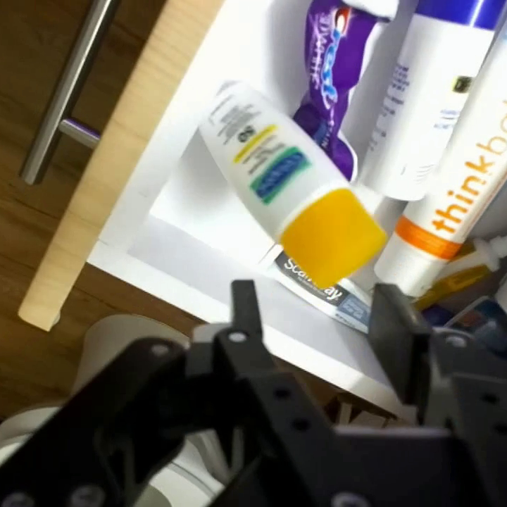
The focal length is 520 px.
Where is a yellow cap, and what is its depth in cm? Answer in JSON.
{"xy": [332, 240], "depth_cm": 22.1}
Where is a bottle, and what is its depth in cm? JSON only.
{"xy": [285, 178], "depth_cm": 22.6}
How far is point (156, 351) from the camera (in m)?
0.115
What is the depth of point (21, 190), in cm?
114.5
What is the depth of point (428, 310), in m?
0.334
